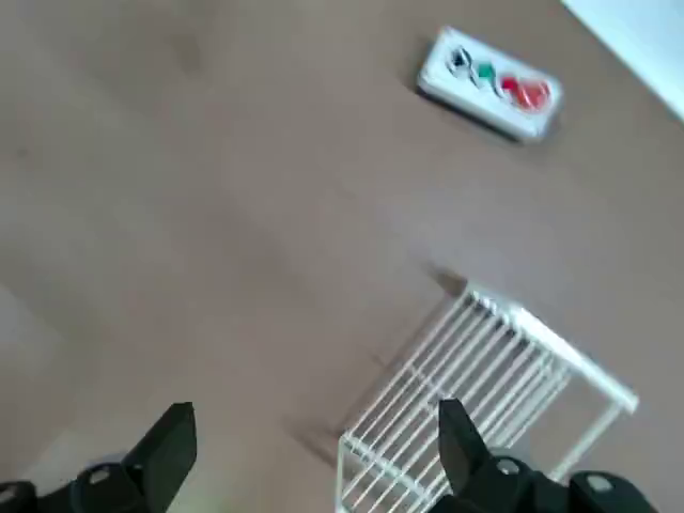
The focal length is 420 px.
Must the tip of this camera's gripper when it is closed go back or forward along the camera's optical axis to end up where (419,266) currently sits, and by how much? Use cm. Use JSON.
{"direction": "forward", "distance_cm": 45.5}

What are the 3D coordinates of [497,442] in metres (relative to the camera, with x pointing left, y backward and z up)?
(-0.235, -0.627, -0.282)

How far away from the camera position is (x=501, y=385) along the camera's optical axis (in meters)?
0.617

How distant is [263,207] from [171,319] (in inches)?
8.63

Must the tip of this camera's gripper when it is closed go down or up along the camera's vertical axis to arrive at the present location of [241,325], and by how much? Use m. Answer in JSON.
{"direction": "down", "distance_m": 0.046}

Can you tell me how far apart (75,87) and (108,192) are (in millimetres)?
160

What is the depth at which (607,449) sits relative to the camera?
2.054 ft

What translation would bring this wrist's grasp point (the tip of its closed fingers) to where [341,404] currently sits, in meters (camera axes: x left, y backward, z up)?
(-0.006, -0.473, -0.168)

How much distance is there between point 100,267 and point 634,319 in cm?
80.2

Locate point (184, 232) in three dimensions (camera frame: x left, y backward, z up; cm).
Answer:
(23.6, -61.3, 3.9)

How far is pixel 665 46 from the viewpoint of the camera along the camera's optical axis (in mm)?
579

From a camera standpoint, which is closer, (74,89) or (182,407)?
(182,407)

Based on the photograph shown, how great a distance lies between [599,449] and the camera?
0.626m

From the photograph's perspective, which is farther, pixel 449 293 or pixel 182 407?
pixel 449 293

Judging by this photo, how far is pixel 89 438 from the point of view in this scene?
0.641 meters

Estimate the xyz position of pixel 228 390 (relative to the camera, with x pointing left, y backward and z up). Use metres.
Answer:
(0.176, -0.631, -0.202)

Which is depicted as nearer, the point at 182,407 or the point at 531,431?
the point at 182,407

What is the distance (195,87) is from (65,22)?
0.678 ft

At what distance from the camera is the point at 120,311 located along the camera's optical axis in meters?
0.624

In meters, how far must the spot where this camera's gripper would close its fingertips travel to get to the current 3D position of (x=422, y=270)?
0.474

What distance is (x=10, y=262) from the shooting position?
623 millimetres

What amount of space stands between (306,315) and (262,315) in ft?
0.216

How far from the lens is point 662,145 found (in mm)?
591

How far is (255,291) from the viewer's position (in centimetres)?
61.8

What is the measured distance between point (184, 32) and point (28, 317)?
1.604 ft
